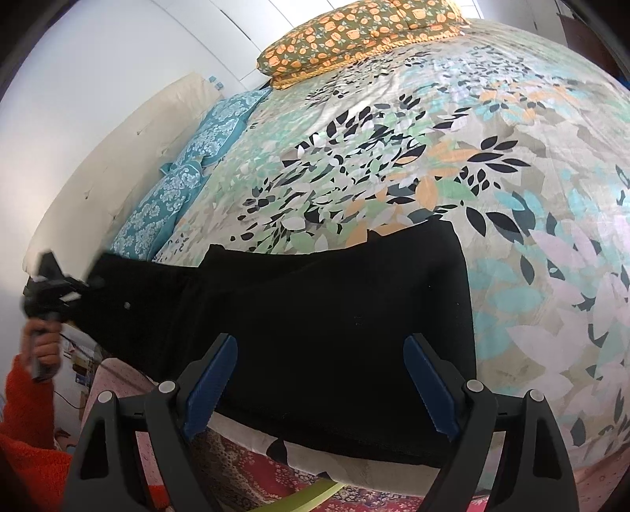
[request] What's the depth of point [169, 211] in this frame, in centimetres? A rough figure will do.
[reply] 74 centimetres
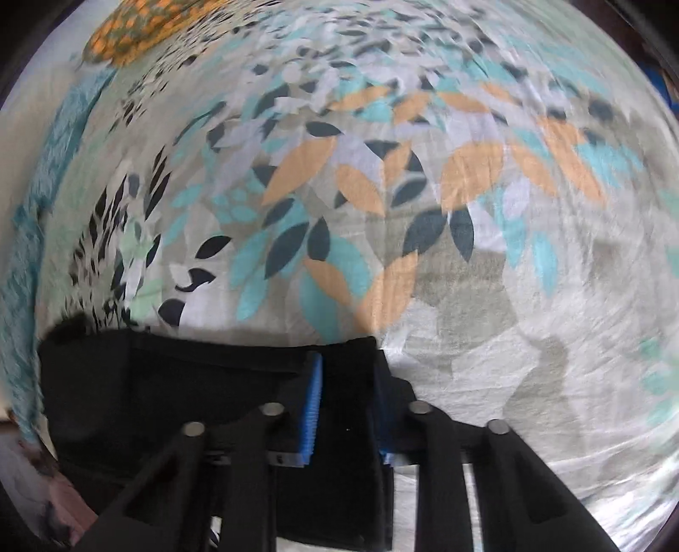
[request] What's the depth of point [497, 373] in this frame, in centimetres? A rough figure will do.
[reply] 11 centimetres
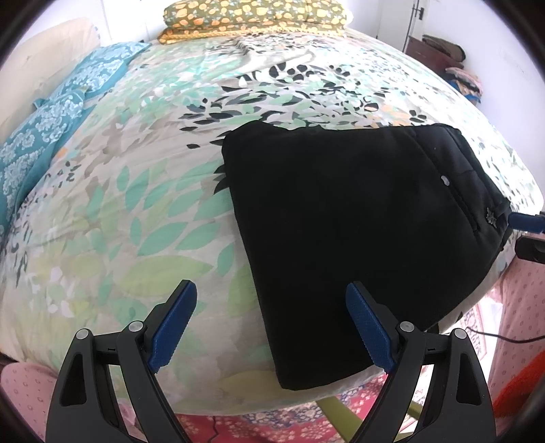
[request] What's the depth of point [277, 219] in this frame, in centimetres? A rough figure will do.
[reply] 16 centimetres
